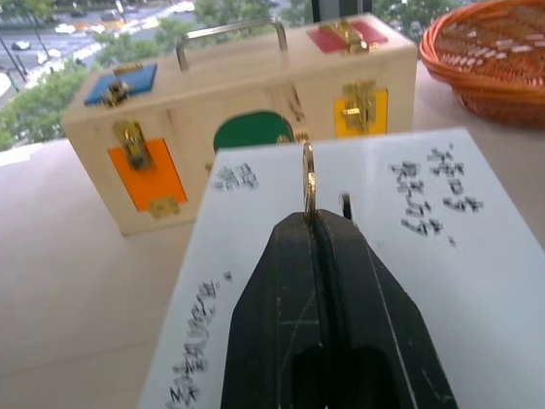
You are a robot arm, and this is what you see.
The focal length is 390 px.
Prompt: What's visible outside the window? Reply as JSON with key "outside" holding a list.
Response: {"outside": ["trees", "road", "vehicles"]}

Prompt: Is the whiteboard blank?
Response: No, it has writing on it.

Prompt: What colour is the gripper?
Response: Black

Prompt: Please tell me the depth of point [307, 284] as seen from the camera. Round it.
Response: about 3 inches

